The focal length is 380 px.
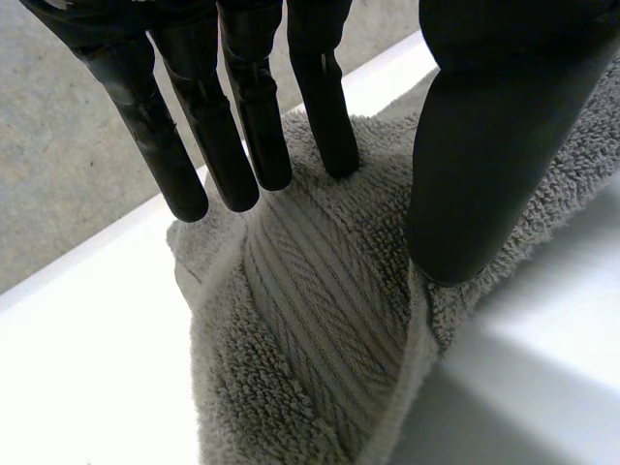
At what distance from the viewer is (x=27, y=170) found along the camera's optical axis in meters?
0.59

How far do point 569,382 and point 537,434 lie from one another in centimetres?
3.7

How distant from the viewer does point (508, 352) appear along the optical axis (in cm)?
23.5

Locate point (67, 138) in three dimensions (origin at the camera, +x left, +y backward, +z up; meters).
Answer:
(0.392, -0.606, 0.157)

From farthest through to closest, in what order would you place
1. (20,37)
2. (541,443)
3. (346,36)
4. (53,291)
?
(346,36) → (20,37) → (53,291) → (541,443)

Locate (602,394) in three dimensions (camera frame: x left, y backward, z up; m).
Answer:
(-0.160, -0.207, -0.087)

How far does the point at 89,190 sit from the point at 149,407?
496 mm

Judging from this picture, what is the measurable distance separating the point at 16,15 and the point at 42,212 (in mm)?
290

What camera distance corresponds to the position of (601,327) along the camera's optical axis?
22.7 cm

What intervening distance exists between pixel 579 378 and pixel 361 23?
0.78m

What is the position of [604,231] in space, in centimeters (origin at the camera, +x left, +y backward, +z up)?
(-21.6, -27.8, 0.3)

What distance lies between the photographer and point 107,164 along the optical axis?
64.0 centimetres

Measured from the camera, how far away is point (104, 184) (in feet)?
2.12

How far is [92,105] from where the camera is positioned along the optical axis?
61.2cm

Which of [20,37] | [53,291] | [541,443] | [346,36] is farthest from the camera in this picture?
[346,36]

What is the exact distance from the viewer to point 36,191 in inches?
23.78

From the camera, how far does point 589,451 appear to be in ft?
0.62

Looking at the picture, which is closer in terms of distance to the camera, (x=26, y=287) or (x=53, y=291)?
(x=53, y=291)

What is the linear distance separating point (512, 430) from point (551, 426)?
0.02m

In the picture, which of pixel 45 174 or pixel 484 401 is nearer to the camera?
pixel 484 401

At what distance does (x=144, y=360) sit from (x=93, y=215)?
44.5cm

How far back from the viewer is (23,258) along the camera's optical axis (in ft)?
2.02

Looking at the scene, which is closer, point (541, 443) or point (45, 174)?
point (541, 443)
